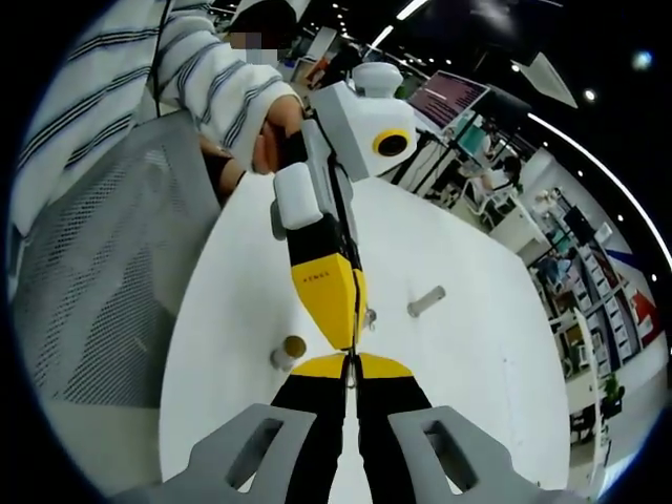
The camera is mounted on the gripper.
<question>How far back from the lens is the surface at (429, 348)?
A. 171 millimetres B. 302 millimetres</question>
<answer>B. 302 millimetres</answer>
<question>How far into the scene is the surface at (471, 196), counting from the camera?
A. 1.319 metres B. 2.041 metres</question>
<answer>B. 2.041 metres</answer>
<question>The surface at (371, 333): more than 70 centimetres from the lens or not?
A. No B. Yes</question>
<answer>A. No</answer>
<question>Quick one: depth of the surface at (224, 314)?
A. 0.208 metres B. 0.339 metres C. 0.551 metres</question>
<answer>A. 0.208 metres</answer>
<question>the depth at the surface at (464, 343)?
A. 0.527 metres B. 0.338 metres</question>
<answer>B. 0.338 metres</answer>
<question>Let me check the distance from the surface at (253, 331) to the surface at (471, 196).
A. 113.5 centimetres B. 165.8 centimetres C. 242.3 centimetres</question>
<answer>C. 242.3 centimetres</answer>
